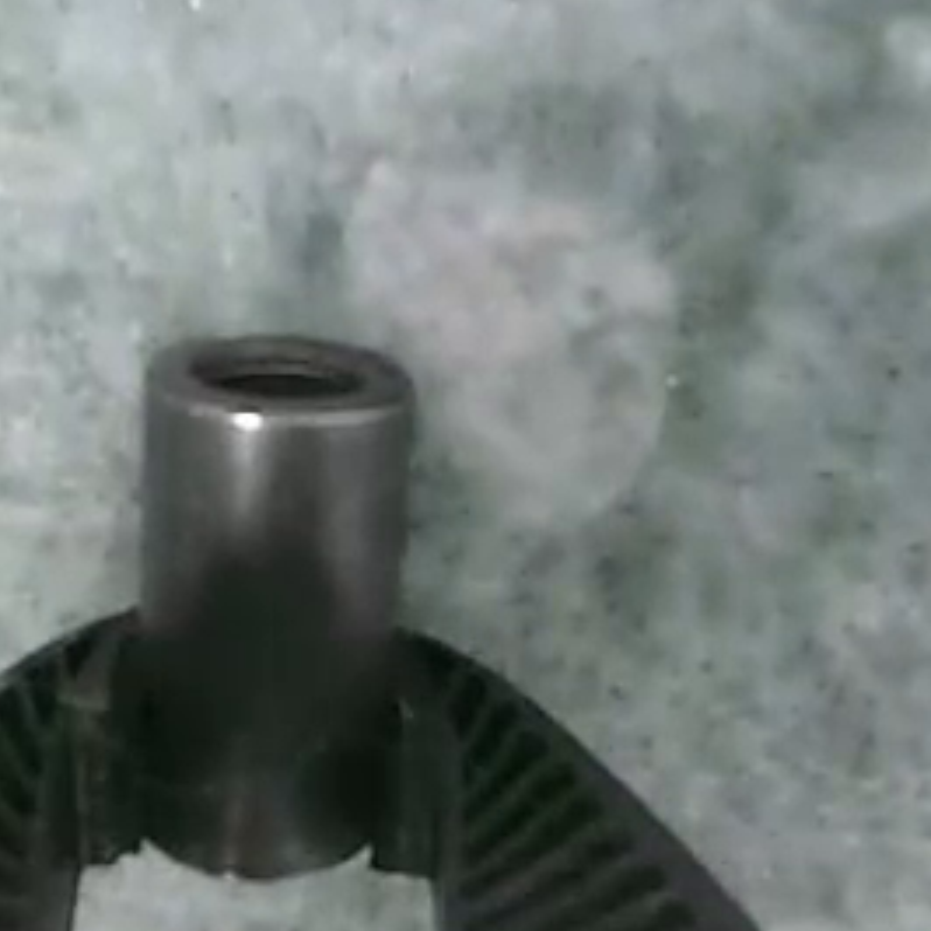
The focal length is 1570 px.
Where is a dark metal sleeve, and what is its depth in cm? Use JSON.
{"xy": [278, 435], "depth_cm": 10.8}
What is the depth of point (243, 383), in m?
0.117
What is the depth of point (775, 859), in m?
0.134
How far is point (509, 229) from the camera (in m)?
0.128
